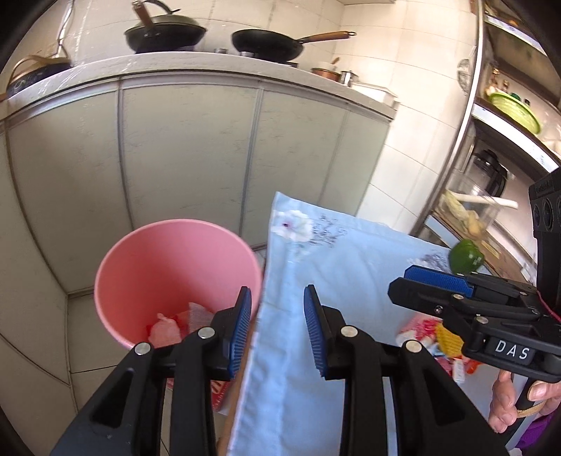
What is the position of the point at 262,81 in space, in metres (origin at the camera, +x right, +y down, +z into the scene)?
(-0.049, -0.460, 0.513)

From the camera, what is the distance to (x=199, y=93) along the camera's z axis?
1.475 ft

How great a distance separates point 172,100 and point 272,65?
298 millimetres

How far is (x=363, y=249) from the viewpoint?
0.381 metres

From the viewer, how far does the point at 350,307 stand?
277 millimetres

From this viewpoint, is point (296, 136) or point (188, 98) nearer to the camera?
point (188, 98)

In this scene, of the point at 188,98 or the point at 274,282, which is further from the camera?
the point at 188,98

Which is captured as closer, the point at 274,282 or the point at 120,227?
the point at 274,282

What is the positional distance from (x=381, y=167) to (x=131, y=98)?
1171 mm

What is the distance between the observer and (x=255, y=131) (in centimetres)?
61.7

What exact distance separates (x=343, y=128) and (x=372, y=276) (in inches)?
27.85

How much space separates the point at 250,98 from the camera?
1.750 feet

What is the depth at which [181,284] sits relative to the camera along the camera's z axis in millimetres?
372

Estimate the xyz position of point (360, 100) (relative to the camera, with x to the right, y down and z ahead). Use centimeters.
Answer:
(33.7, -56.9, 72.2)

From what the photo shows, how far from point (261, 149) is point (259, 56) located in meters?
0.427

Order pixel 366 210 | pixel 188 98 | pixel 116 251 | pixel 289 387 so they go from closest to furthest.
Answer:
pixel 289 387 → pixel 116 251 → pixel 188 98 → pixel 366 210

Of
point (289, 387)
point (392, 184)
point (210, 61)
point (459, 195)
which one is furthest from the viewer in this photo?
point (392, 184)

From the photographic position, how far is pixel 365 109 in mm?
783

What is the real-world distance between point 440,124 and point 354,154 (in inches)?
19.28

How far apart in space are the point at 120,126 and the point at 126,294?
1.387 feet

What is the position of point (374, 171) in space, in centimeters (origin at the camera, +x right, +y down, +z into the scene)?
(54.1, -37.9, 111.2)

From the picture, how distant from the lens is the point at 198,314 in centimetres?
38.9

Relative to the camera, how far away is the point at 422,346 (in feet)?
0.206
